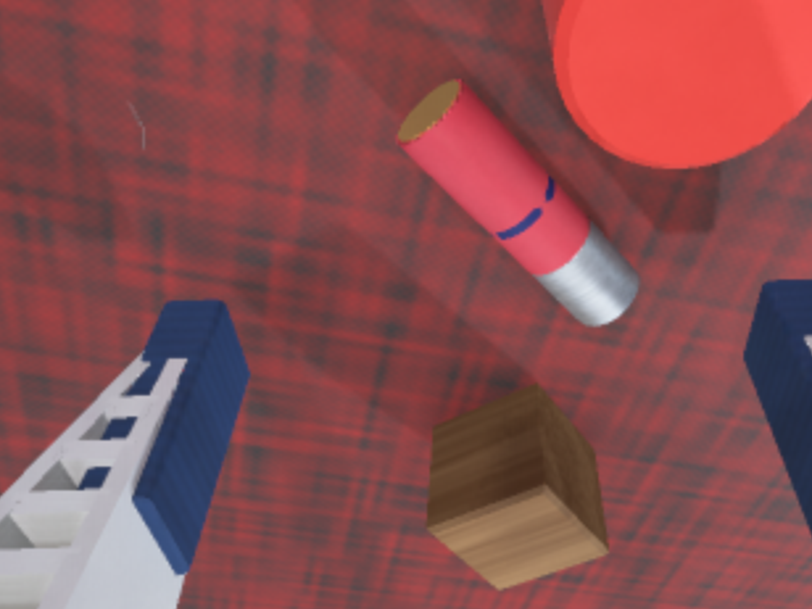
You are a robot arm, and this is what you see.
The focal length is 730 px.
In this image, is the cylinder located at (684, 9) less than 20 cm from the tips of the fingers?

Yes

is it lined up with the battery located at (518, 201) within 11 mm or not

No

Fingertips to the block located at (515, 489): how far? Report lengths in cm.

3.4

